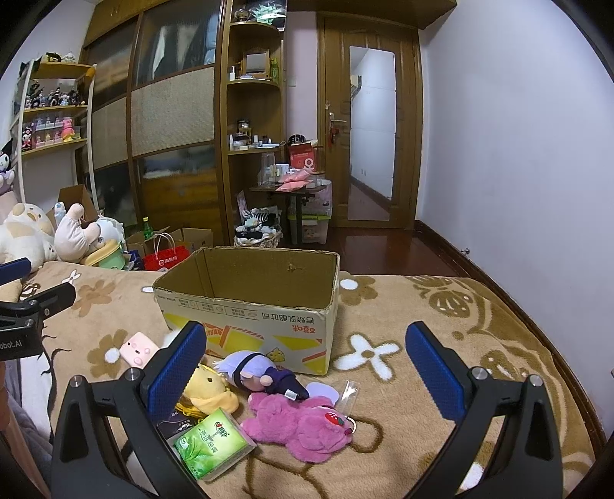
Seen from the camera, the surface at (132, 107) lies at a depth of 1.016 metres.
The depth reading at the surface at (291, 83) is 1.527 metres.
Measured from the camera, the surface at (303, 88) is 1.549 metres away.
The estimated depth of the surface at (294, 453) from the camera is 0.168 metres.
